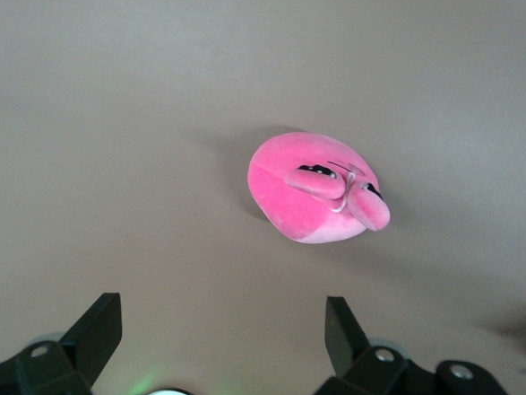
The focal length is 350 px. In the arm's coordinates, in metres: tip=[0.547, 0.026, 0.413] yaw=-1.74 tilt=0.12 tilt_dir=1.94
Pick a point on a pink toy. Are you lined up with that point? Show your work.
Pink toy: pixel (315, 187)
Where the gripper would land: (261, 198)
Gap right in the picture ≈ 0.062 m
Gap up in the picture ≈ 0.030 m
Picture right, in the arm's axes = (cos(yaw), sin(yaw)) = (cos(-1.74), sin(-1.74)) = (-0.168, -0.986)
Picture up, in the arm's axes = (-sin(yaw), cos(yaw)) = (0.986, -0.168)
Move = gap right × picture right + gap up × picture up = 0.062 × (-0.168, -0.986) + 0.030 × (0.986, -0.168) = (0.019, -0.066) m
New position = tip + move = (0.547, 0.026) + (0.019, -0.066) = (0.566, -0.040) m
Length of the move = √(0.019² + (-0.066)²) = 0.069 m
Lined up (within 0.02 m)? 0.069 ≥ 0.02, so no
